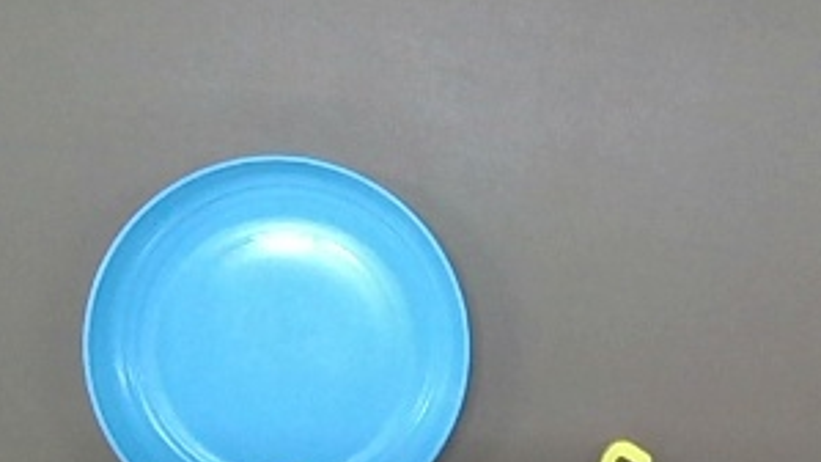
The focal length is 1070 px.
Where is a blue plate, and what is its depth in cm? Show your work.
Pixel: (281, 347)
Edges: (83, 347), (470, 347)
Apparent size = 470 - 83 = 387 px
Physical size ≈ 19.9 cm
Distance = focal length * physical size / apparent size = 1070 * 19.9 / 387 = 55.0 cm
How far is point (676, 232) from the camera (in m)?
0.575
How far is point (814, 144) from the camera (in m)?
0.575
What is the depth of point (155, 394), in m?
0.562
